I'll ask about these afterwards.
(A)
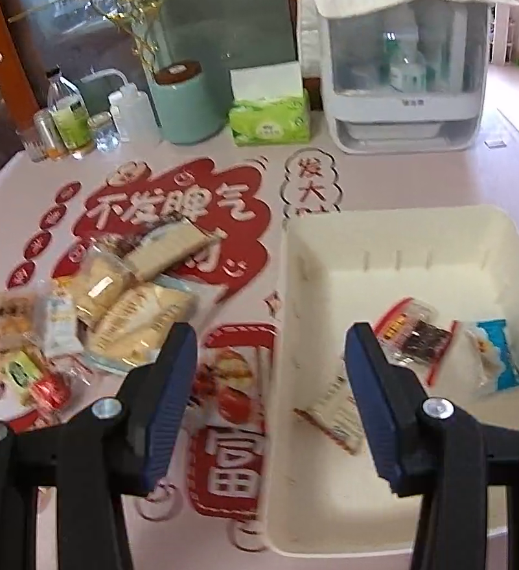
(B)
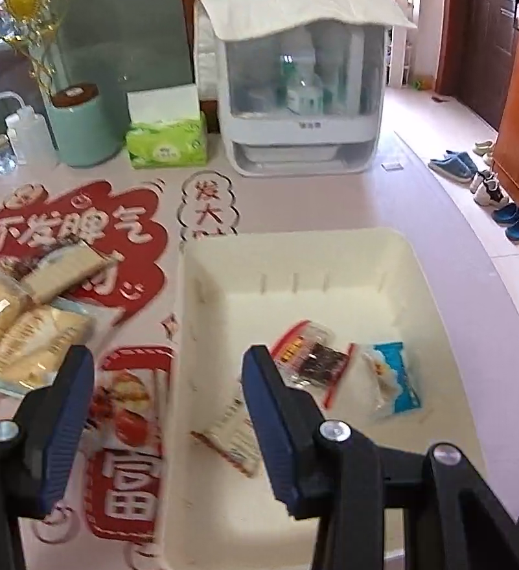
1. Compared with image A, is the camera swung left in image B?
no
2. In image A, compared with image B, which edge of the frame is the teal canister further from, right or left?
left
